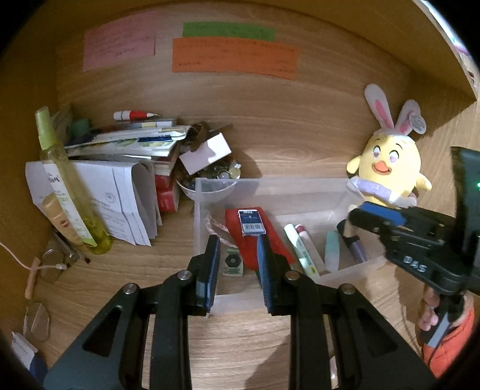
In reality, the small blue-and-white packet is 3.0 cm wide.
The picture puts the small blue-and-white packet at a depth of 23.1 cm.
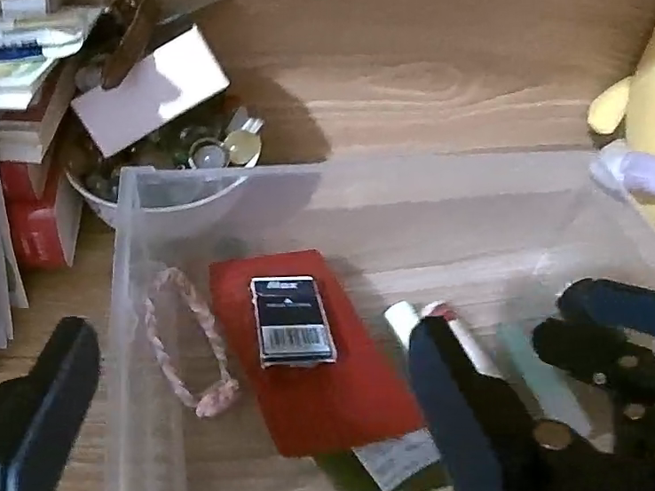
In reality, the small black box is 2.9 cm wide.
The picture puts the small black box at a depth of 20.7 cm.
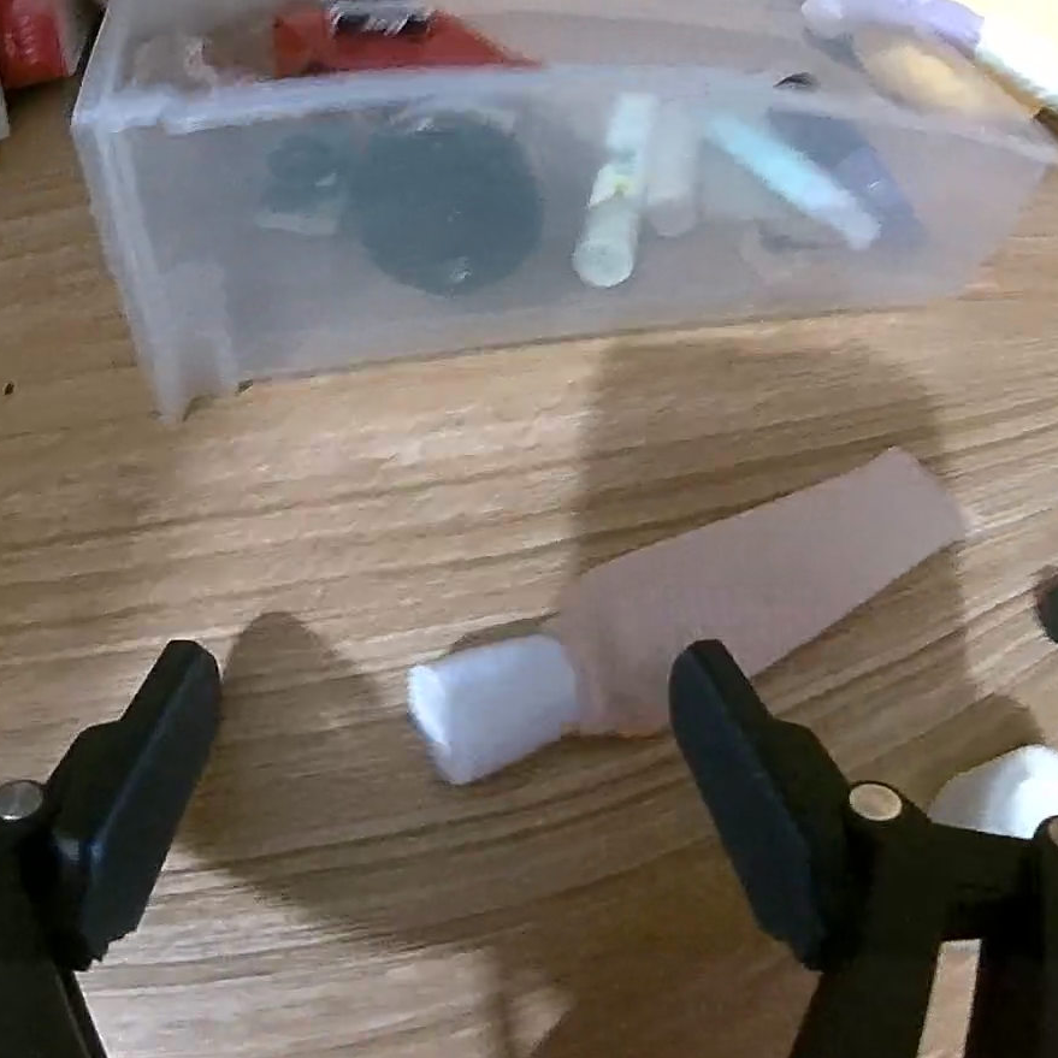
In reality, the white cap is 2.7 cm wide.
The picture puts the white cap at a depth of 11.4 cm.
